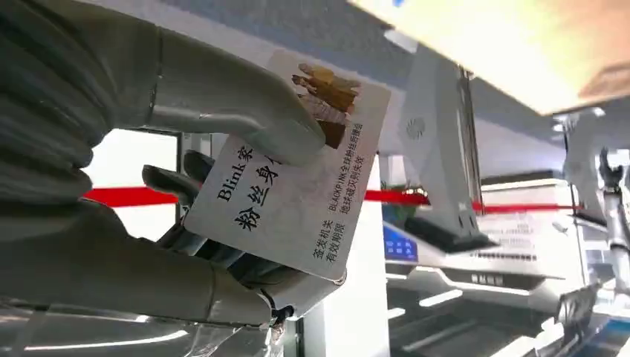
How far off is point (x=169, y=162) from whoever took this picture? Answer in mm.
3006
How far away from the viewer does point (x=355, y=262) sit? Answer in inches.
147.3
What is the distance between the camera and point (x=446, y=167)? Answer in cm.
131.4
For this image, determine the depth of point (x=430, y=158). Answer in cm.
134.2
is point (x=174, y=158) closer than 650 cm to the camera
Yes.
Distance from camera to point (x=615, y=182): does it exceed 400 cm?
No.
